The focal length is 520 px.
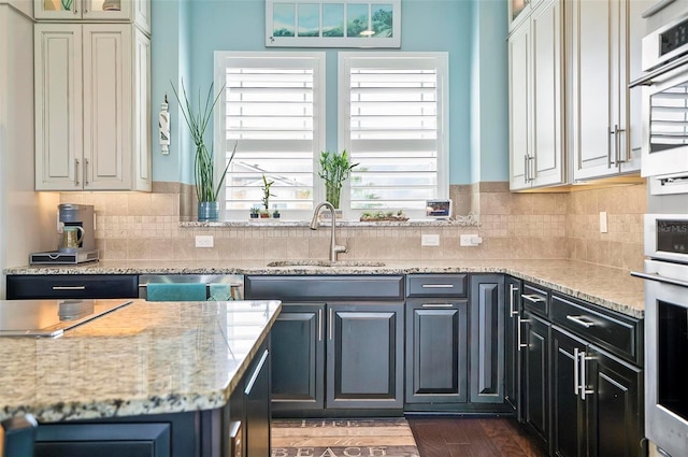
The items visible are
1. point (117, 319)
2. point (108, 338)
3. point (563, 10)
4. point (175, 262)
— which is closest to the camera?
point (108, 338)

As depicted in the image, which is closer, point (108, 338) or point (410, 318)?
point (108, 338)

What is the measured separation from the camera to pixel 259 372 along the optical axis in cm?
157

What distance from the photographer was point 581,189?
134 inches

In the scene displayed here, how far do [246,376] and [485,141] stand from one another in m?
2.83

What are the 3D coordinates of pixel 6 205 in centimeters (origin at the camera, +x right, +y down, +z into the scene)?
(-201, -13, 312)

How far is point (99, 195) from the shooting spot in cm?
374

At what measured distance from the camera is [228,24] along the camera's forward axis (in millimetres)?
3955

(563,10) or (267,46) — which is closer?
(563,10)

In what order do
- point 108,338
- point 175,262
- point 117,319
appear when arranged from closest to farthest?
point 108,338 < point 117,319 < point 175,262

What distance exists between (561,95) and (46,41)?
320cm

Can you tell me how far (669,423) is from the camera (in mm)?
1503

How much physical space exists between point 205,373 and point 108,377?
0.61 feet

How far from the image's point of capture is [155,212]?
3.73 metres

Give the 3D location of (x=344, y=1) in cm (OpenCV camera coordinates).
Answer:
(0, -170, 391)

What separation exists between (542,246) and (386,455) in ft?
6.25

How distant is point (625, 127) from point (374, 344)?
5.86 feet

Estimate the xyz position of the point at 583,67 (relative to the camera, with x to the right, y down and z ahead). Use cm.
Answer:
(118, -79, 258)

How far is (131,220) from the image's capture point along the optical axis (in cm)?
375

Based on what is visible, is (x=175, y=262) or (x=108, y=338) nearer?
(x=108, y=338)

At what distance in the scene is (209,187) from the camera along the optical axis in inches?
150

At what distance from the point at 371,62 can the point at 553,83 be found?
58.6 inches

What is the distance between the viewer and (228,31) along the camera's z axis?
396 cm
